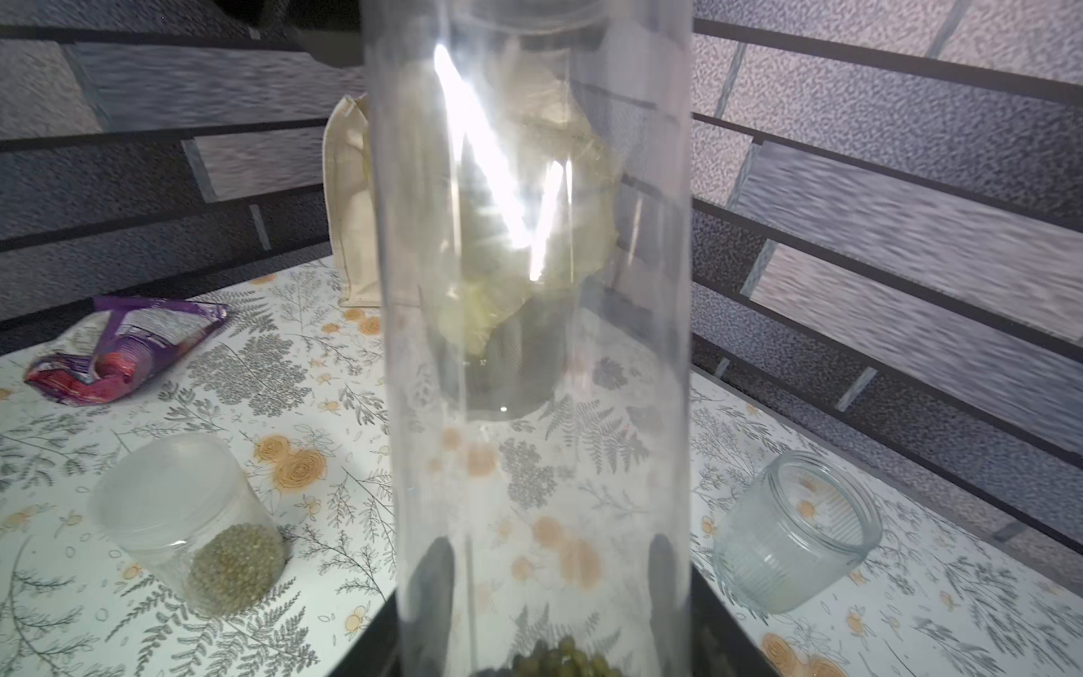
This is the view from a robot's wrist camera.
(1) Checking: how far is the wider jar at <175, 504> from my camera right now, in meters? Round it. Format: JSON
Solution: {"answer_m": 0.22}
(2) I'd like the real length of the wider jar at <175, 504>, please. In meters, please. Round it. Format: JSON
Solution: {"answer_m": 0.14}
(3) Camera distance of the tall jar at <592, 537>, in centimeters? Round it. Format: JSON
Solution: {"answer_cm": 6}
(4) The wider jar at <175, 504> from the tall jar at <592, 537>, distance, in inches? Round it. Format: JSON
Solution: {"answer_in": 11}
